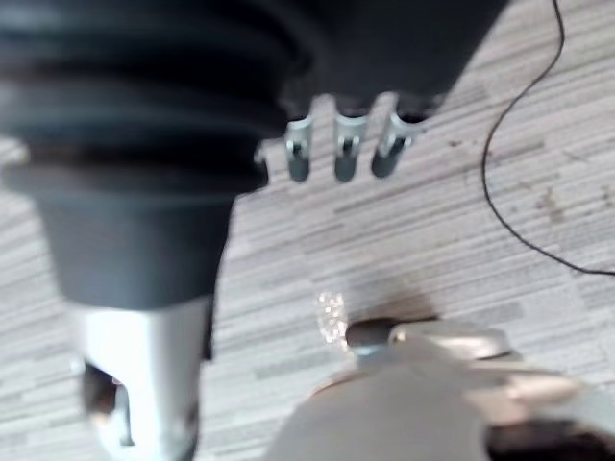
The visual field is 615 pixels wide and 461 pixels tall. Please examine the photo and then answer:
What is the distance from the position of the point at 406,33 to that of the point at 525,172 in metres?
0.687

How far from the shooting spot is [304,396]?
57.4 centimetres

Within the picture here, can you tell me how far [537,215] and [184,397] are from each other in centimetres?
68.3

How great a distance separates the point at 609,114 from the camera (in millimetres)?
566

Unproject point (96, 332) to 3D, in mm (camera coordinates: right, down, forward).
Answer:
(-54, 25, 78)

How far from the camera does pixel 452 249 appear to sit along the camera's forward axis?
57.5 cm

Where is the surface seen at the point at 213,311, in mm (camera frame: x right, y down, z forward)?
(-28, 23, 94)

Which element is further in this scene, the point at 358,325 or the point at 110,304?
the point at 358,325

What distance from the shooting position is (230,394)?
61.0 centimetres

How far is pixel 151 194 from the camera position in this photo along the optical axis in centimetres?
4.7

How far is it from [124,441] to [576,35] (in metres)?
1.011

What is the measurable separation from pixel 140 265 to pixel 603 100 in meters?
0.886

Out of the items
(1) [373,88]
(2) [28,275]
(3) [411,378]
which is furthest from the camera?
(2) [28,275]

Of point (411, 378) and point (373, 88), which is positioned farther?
point (411, 378)

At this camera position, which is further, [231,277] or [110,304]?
[231,277]

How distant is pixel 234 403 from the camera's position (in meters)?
0.603

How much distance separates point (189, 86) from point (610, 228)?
29.80 inches

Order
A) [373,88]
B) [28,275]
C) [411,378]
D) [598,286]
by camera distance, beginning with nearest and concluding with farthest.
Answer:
[373,88]
[411,378]
[598,286]
[28,275]

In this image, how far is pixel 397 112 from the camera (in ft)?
0.349

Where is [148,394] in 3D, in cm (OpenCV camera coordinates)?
(-4.6, 4.6, 8.8)

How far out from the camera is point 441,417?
0.131 meters

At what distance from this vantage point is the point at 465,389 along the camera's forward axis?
15.2 centimetres

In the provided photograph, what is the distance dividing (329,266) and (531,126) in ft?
1.682
